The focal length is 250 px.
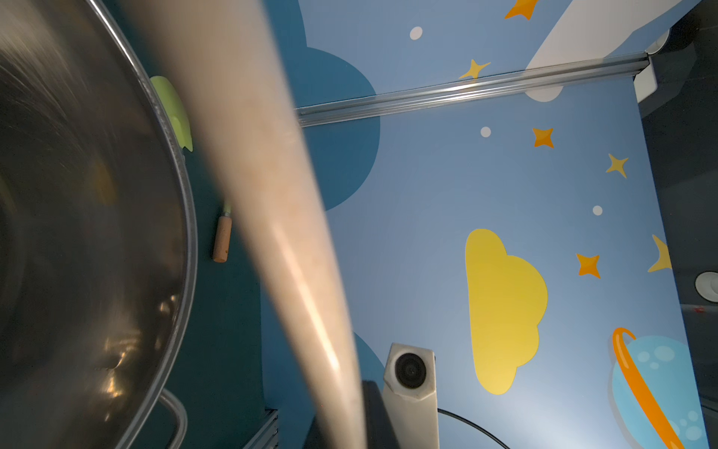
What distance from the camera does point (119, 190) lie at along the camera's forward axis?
16.6 centimetres

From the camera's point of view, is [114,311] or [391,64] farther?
[391,64]

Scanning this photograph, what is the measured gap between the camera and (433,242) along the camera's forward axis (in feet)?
1.983

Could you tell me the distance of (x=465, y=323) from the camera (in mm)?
580

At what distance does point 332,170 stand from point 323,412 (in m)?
0.622

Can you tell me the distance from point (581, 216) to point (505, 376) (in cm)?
37.8

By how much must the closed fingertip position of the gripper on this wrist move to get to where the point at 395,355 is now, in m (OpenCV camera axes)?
(0.029, 0.030, 0.088)

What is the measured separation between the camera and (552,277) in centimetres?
56.4

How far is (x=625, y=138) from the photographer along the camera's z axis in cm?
56.9

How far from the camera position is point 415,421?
0.536ft

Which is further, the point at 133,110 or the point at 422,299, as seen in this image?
the point at 422,299

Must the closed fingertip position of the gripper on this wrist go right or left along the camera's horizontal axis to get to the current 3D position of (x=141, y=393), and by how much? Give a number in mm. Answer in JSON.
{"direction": "left", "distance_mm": 125}

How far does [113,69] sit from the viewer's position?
13.3 centimetres

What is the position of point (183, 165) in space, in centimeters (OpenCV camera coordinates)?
(-11.2, -4.4, 16.3)

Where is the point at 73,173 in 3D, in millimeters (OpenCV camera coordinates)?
(-185, -40, 165)

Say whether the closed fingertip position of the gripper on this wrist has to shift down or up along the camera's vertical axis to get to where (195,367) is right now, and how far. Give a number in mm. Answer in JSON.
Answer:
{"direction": "down", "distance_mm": 138}

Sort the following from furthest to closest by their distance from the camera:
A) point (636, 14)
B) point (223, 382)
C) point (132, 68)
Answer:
point (636, 14)
point (223, 382)
point (132, 68)

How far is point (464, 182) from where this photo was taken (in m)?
0.607

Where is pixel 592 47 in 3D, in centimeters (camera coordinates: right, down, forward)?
(51.6, -38.7, 54.5)

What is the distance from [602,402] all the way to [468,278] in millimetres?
357

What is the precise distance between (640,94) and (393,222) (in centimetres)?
61.4

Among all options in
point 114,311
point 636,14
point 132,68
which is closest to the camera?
point 132,68

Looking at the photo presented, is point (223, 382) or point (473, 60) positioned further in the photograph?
point (473, 60)

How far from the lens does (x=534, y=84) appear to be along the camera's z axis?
0.587 meters

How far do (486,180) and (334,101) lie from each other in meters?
0.425

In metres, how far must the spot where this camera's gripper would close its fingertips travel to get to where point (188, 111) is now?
0.095

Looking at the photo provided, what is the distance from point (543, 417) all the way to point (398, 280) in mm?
410
